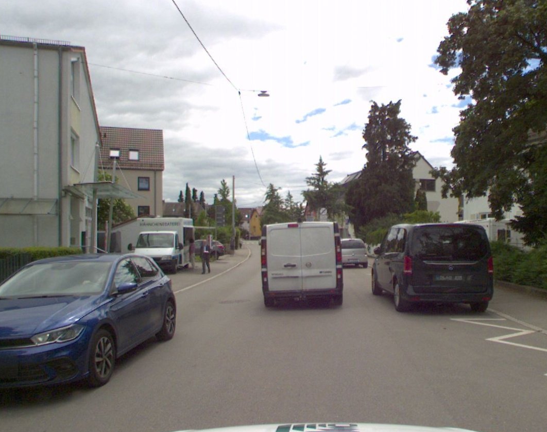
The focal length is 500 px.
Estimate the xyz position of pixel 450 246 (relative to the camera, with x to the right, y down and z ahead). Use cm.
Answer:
(441, 75, 1192)

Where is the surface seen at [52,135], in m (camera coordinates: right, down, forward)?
(-8.23, -2.98, 19.73)

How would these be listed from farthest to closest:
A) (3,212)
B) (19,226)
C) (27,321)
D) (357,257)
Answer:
(357,257) > (19,226) > (3,212) > (27,321)

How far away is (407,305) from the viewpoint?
10.1 meters

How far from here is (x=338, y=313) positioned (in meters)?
10.0

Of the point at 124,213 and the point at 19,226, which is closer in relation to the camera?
the point at 19,226

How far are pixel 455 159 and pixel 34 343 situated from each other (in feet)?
48.0

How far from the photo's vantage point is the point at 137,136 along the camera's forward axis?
52815 millimetres

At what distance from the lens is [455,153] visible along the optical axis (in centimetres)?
1639

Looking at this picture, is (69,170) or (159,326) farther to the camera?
(69,170)

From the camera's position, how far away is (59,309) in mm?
5767

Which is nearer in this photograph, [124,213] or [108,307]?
[108,307]

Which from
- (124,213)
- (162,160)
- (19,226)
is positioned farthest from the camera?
(162,160)

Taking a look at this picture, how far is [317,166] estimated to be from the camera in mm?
43184

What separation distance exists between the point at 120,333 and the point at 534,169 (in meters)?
11.5

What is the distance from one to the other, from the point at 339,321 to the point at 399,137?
38.0m

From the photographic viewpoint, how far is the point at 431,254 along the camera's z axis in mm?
9730

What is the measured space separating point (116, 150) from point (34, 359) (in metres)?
47.4

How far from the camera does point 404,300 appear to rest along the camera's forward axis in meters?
10.0

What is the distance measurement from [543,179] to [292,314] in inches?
307

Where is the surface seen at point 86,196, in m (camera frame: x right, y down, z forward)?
(-8.24, -0.83, 23.24)

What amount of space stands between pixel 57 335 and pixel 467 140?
42.4ft

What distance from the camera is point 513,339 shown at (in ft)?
23.3
